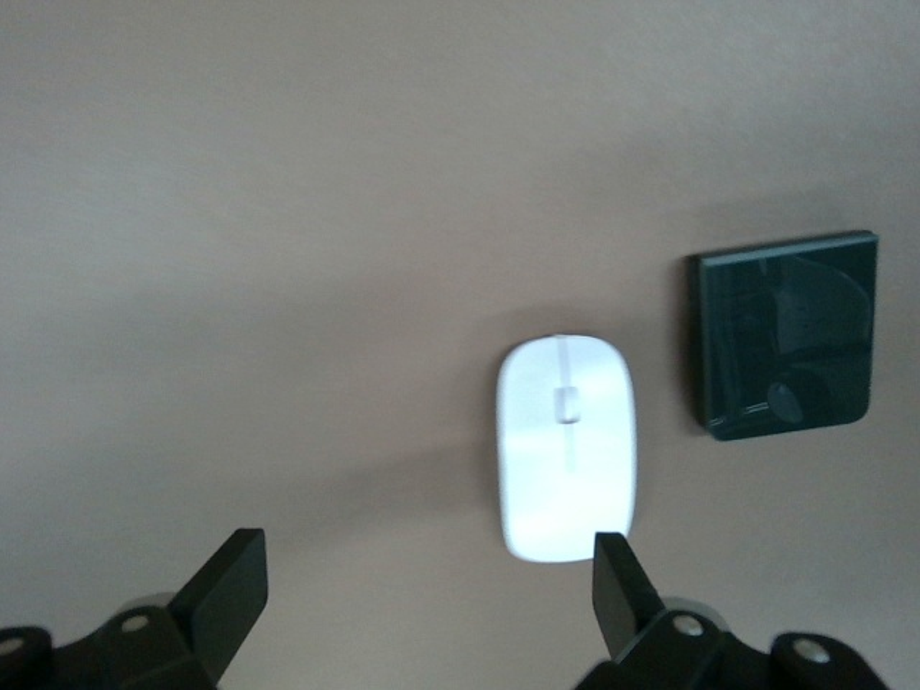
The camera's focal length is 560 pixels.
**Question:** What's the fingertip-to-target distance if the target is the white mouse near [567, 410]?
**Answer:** 9.1 centimeters.

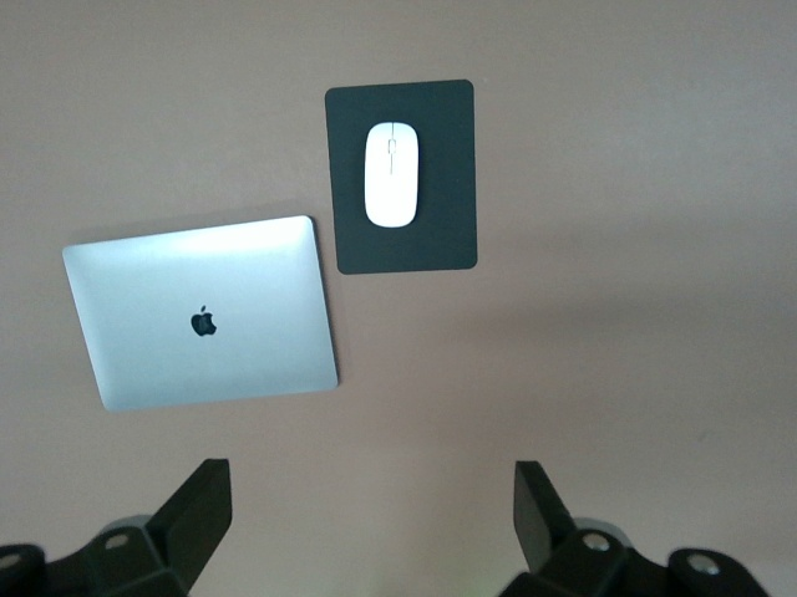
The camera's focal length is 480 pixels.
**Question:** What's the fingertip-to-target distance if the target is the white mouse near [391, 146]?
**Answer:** 42.3 centimeters.

